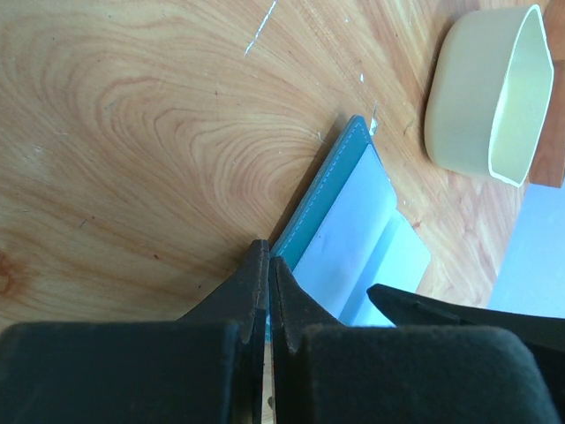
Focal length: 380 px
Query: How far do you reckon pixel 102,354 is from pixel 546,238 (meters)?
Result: 0.886
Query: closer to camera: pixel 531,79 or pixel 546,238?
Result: pixel 531,79
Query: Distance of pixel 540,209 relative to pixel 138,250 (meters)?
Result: 0.857
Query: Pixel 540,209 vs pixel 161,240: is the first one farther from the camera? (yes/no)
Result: Yes.
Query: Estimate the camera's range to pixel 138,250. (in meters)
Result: 0.110
